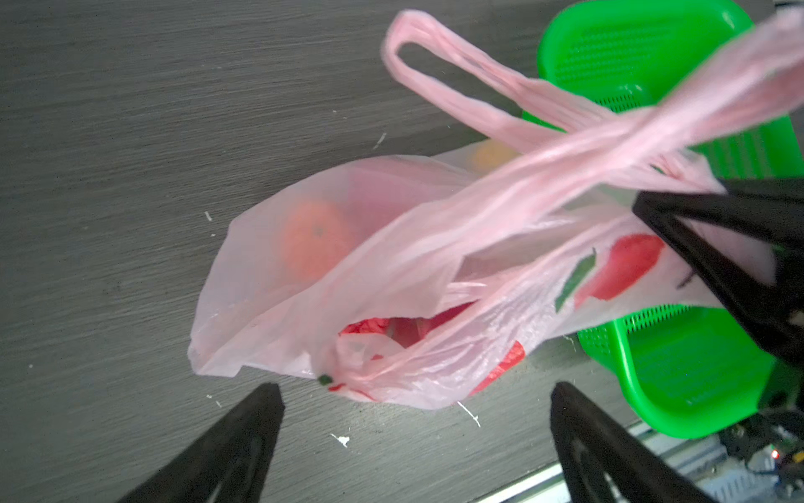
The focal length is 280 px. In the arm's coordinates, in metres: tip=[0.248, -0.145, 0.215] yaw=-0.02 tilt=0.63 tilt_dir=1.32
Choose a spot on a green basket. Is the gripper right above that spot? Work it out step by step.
Green basket: at (618, 49)
Going straight down, the gripper lands at: (375, 322)
Error right in the picture ≈ 0.261 m
Error up in the picture ≈ 0.278 m
Picture right, in the arm's axes = (cos(yaw), sin(yaw)) = (cos(-0.02), sin(-0.02)) = (1.000, -0.020)
Picture up, in the arm's axes = (-sin(yaw), cos(yaw)) = (0.020, 1.000)
Move = error right × picture right + error up × picture up = 0.261 × (1.000, -0.020) + 0.278 × (0.020, 1.000) = (0.267, 0.273) m
New position = tip + move = (0.248, -0.145) + (0.267, 0.273) = (0.515, 0.128) m
Length of the move = √(0.267² + 0.273²) = 0.382 m
Lined up (within 0.02 m)? 0.382 ≥ 0.02, so no
